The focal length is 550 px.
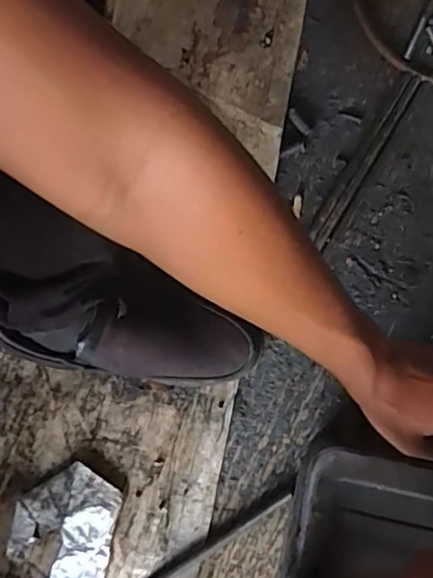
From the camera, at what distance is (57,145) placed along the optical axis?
231 millimetres

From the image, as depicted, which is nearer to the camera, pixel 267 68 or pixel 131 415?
pixel 131 415

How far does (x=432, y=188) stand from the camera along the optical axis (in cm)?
59.6

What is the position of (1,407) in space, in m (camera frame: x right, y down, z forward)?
(-0.206, 0.116, 0.569)

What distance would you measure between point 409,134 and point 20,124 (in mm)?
509

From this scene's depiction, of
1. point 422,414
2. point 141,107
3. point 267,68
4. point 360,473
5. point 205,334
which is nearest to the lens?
point 141,107

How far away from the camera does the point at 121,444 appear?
21.71 inches

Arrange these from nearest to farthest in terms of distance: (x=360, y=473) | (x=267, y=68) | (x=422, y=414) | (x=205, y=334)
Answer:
(x=422, y=414) → (x=360, y=473) → (x=205, y=334) → (x=267, y=68)

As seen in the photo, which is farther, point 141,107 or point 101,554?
point 101,554

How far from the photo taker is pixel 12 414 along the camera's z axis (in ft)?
1.857

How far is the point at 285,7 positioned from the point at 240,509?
577mm

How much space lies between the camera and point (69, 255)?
0.433 meters

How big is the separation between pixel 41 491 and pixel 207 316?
225 millimetres

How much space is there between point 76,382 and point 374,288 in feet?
1.057

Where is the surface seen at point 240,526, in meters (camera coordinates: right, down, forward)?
(0.025, 0.224, 0.515)

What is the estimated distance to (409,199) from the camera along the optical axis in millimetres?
595

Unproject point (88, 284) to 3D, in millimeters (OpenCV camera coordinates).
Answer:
(-99, -3, 456)

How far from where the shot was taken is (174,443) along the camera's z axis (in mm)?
546

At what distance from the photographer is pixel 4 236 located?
42.6 cm

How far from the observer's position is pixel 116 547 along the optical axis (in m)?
0.523

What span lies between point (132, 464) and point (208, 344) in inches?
5.54

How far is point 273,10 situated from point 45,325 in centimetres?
46.9

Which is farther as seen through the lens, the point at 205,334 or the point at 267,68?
the point at 267,68
